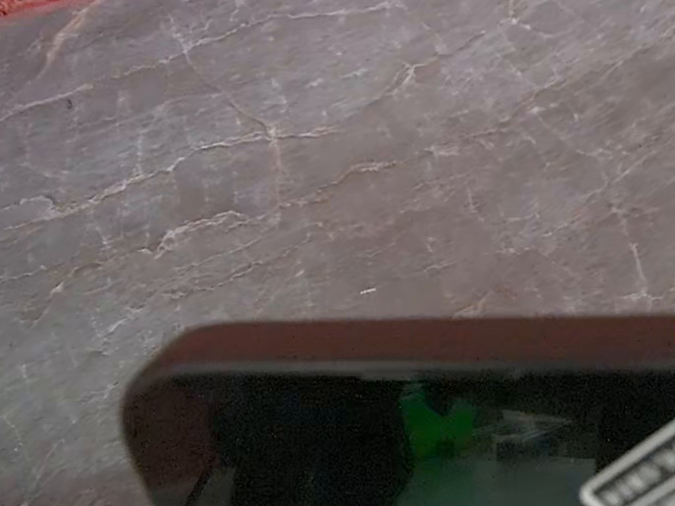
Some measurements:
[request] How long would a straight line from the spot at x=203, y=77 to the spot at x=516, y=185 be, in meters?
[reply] roughly 0.176 meters
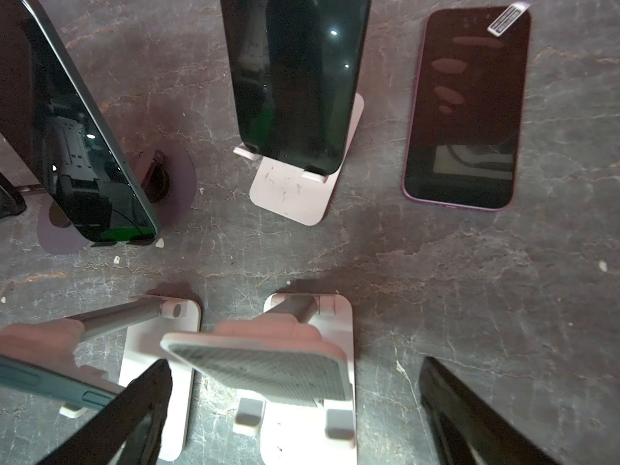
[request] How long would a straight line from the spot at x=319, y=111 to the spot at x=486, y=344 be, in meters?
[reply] roughly 0.174 meters
